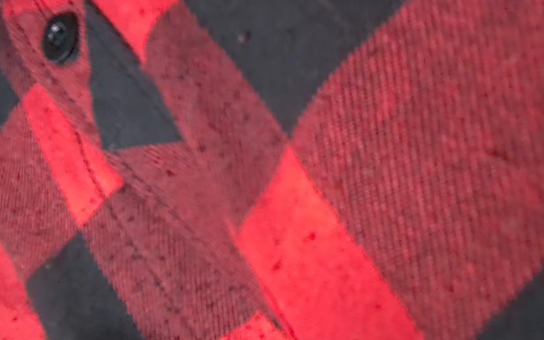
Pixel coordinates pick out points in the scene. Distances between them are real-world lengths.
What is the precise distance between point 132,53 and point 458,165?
86 mm

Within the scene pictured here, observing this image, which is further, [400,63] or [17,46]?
[17,46]

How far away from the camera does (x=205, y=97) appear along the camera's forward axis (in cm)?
10.0

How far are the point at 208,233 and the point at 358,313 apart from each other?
43mm

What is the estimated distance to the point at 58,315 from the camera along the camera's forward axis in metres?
0.134

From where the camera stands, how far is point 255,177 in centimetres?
9.1

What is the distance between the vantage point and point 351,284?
3.12 inches

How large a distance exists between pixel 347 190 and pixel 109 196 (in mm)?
76

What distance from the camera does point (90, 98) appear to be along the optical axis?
0.128m

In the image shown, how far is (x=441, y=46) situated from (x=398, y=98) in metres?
0.010

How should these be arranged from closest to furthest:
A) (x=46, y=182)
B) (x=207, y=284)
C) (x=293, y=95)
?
(x=293, y=95) → (x=207, y=284) → (x=46, y=182)

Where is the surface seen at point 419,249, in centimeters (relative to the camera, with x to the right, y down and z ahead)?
(2.4, 1.2, 7.0)

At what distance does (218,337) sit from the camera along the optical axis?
0.109 meters

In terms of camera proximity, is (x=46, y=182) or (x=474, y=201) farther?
(x=46, y=182)

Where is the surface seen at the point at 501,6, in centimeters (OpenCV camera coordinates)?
(3.5, -2.3, 6.2)

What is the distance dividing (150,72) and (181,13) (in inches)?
0.63

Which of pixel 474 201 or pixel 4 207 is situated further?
pixel 4 207

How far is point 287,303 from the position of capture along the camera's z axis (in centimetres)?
9.1

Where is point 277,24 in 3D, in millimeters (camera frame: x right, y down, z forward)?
(2, -27, 88)

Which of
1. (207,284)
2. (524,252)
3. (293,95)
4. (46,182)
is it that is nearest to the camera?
(524,252)

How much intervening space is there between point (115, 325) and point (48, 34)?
7.7 cm

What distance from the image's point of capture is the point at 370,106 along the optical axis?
74mm

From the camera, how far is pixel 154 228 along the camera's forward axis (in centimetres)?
12.2
